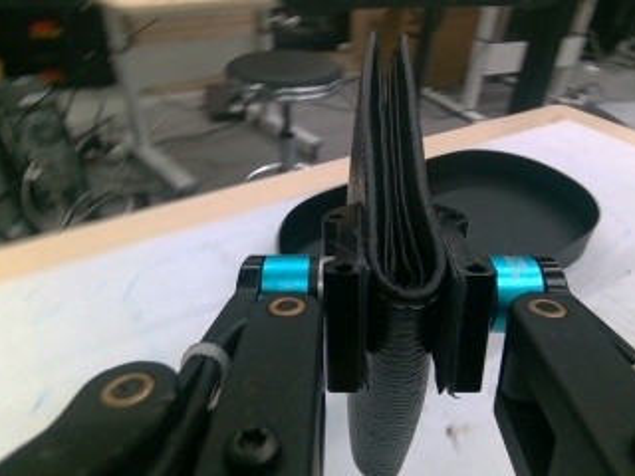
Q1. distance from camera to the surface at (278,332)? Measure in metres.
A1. 0.069 metres.

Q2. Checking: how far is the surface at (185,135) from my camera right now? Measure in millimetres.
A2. 1936 millimetres.

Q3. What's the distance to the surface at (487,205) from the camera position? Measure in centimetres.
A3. 40.1 centimetres.

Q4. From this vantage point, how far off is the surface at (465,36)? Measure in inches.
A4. 93.9 inches.

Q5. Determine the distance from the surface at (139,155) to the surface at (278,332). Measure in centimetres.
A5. 179.5 centimetres.

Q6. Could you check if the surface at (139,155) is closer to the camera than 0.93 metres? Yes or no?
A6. No.

